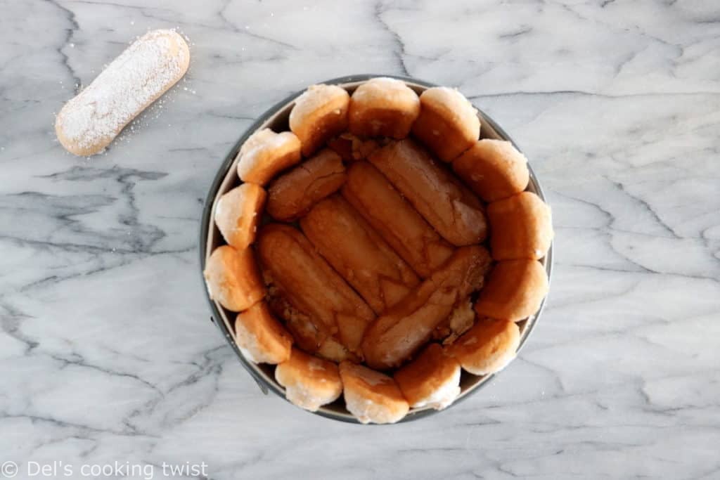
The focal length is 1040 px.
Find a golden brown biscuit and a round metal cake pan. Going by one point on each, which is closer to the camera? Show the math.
Golden brown biscuit: at (122, 91), depth ≈ 62.5 cm
Round metal cake pan: at (216, 238), depth ≈ 56.2 cm
Comparison: 56.2 < 62.5
Answer: round metal cake pan
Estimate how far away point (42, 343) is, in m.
0.657
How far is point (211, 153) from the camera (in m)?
0.645
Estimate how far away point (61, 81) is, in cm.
65.0
